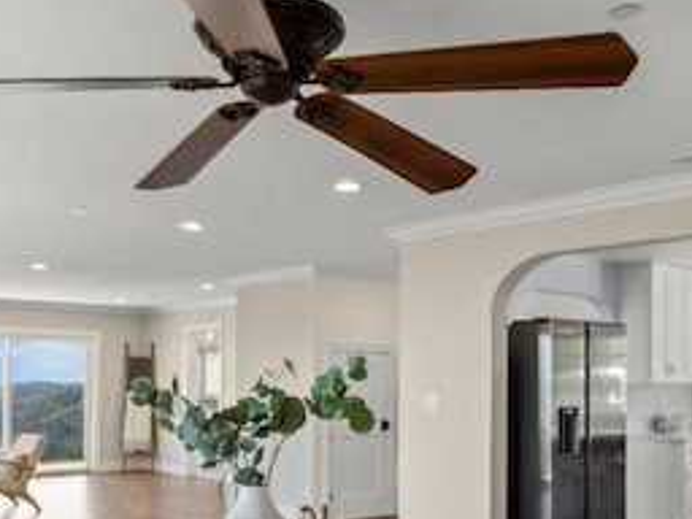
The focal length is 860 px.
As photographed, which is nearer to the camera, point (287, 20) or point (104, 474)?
point (287, 20)

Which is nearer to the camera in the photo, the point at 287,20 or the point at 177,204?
the point at 287,20

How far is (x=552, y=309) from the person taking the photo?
7.33 meters

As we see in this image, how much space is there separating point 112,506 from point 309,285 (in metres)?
3.08

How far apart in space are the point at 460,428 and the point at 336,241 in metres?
1.77

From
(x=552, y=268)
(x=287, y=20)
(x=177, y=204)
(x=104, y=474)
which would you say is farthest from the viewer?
(x=104, y=474)

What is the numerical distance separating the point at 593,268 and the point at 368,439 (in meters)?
2.65

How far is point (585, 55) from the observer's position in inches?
68.4

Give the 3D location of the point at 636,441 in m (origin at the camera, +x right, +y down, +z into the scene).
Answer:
(2.45, 1.56, 7.19)

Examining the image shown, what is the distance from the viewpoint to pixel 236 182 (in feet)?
14.5

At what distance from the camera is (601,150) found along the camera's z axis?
3.79 metres

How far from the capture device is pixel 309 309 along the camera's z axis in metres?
7.82

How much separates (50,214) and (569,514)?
3.80m

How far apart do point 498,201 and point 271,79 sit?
306 centimetres

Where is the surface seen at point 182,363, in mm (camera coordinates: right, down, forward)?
(-2205, 1427, 11397)

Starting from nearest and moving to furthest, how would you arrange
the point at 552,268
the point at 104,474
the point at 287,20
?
the point at 287,20
the point at 552,268
the point at 104,474

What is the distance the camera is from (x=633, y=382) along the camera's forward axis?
7.30 meters

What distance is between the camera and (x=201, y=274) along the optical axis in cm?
813

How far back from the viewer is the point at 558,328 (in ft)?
18.6

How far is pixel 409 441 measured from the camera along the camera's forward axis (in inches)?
217

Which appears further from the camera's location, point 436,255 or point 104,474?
point 104,474

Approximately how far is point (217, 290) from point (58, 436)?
370 cm

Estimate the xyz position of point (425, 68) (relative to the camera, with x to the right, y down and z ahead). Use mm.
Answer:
(163, -384, 1855)
